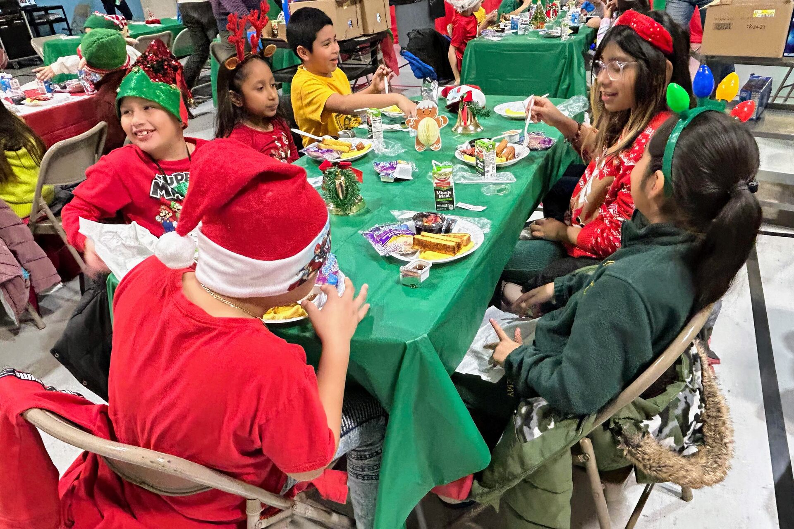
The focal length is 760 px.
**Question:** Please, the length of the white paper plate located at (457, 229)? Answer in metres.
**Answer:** 0.22 m

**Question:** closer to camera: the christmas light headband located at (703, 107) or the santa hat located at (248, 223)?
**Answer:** the santa hat

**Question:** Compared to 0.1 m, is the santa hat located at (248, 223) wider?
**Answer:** yes

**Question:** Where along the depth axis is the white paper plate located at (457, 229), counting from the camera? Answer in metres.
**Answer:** 1.75 m

